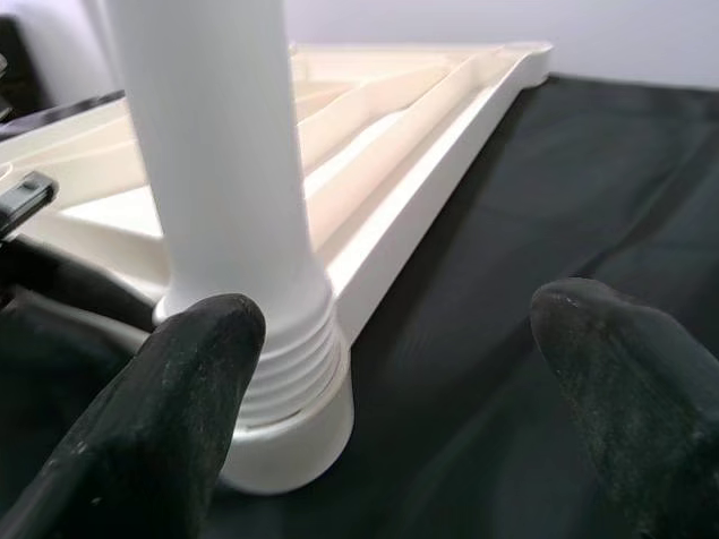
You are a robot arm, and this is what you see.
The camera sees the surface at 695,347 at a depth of sixty-six millimetres.
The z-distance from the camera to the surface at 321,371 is one hundred twenty-eight millimetres.
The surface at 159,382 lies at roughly sixty-three millimetres from the camera.
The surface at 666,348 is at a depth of sixty-six millimetres.
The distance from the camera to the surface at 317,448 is one hundred thirty-four millimetres.
